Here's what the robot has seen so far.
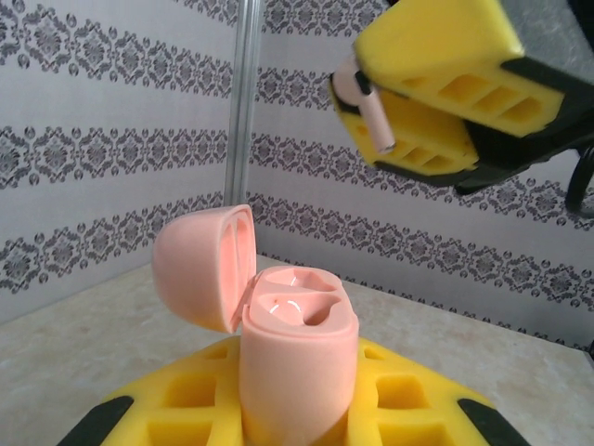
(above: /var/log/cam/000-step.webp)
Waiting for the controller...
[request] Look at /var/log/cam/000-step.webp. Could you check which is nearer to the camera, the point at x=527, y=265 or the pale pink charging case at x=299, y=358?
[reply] the pale pink charging case at x=299, y=358
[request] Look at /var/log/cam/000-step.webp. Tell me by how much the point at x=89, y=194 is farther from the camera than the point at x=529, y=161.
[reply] 37.9 centimetres
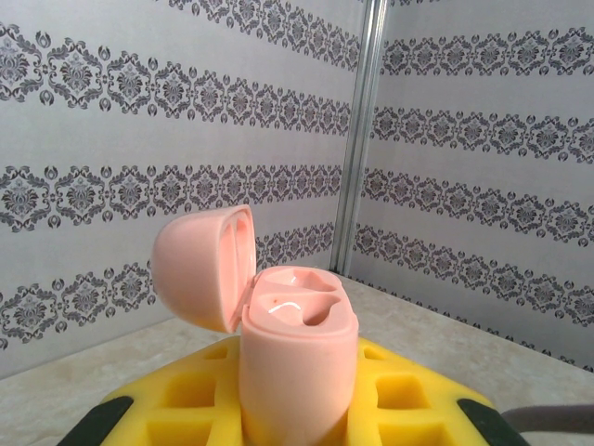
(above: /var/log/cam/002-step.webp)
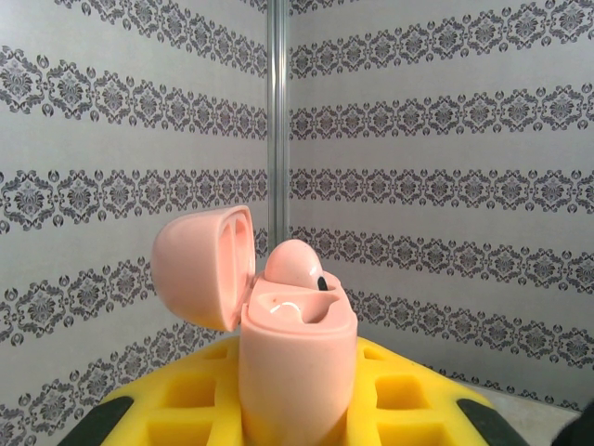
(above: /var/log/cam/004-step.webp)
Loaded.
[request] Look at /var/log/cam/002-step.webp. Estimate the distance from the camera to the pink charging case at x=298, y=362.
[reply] 5.7 centimetres
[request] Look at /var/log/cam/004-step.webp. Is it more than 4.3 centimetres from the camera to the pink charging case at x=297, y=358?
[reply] yes
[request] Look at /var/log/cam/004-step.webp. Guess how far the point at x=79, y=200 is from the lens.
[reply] 48.0 centimetres
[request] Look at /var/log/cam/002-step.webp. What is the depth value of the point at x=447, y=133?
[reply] 71.4 centimetres
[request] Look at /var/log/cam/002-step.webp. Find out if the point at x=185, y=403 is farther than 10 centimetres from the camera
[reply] no
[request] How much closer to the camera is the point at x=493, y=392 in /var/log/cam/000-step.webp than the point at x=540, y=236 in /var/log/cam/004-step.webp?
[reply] 18.4 centimetres
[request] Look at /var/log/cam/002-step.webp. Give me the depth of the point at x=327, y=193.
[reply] 82.2 centimetres
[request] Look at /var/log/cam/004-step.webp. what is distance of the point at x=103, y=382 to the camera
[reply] 52.6 centimetres
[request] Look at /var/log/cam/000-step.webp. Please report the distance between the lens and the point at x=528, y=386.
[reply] 45.9 centimetres
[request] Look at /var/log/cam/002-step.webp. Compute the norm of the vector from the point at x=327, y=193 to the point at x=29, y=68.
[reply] 58.1 centimetres
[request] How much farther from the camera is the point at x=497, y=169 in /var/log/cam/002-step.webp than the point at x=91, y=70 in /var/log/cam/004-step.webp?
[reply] 18.6 centimetres
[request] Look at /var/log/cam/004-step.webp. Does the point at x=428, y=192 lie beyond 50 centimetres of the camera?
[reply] yes
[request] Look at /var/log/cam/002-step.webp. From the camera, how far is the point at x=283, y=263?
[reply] 76.0 centimetres
